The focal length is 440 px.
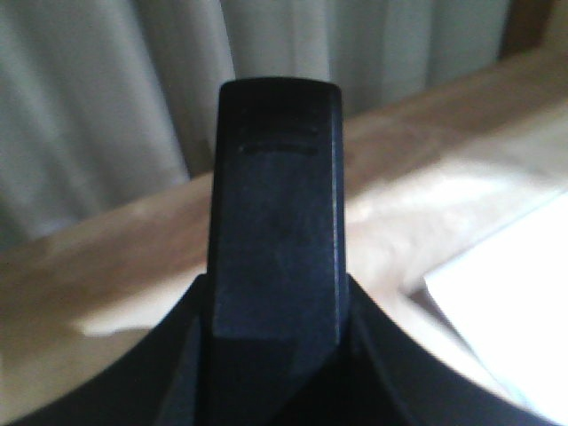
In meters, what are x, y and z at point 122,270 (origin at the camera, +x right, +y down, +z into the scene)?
(-0.112, 0.057, 0.325)

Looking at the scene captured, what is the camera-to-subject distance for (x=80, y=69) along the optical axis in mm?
396

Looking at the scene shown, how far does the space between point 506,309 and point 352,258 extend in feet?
0.318

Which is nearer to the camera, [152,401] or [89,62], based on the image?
[152,401]

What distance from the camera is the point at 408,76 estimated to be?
0.525 m

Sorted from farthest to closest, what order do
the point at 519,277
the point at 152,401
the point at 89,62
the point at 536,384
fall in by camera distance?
the point at 89,62
the point at 519,277
the point at 536,384
the point at 152,401

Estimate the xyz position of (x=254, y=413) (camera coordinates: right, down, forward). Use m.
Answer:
(-0.004, 0.045, 0.090)

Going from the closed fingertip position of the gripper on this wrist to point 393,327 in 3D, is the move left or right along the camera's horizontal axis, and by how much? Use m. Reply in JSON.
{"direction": "right", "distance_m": 0.025}

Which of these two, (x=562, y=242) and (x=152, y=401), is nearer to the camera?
(x=152, y=401)

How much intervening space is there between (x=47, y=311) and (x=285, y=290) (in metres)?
0.269

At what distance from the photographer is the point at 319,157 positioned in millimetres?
103

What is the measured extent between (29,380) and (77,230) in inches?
5.07

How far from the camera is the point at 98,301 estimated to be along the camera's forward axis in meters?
0.306

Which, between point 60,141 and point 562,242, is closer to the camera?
point 562,242

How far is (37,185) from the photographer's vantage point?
0.443 metres

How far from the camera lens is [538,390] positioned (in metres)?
0.229

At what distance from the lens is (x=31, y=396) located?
26.2 centimetres

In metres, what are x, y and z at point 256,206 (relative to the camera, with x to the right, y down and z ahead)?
(-0.004, 0.003, 0.101)

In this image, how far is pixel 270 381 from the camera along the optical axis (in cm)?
9.1

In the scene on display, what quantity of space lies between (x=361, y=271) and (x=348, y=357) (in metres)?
0.206

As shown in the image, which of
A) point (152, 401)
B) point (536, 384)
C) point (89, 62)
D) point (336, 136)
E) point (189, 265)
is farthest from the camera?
point (89, 62)

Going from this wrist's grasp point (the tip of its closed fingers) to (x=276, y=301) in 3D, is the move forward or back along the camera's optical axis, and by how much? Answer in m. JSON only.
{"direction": "back", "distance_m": 0.025}

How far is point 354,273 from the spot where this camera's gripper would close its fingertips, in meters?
0.185

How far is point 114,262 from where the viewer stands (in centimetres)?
33.2

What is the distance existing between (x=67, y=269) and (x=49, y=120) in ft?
0.547

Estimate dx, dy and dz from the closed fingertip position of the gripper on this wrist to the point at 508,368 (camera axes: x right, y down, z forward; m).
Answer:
(0.127, 0.065, 0.117)

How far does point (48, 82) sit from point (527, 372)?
0.427 meters
